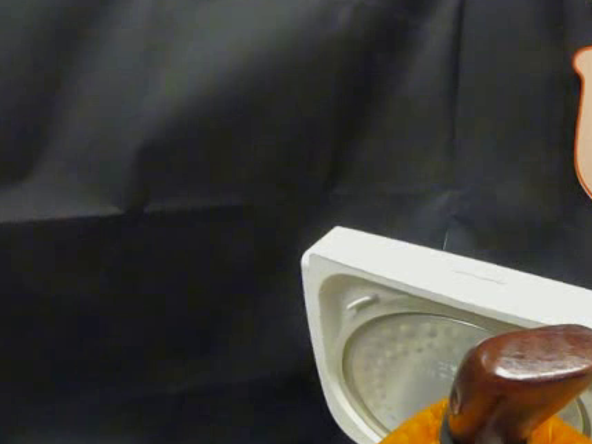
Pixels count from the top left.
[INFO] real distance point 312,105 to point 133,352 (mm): 679
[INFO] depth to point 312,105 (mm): 917
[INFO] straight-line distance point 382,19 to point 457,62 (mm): 213
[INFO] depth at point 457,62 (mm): 920
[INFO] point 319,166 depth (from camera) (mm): 967
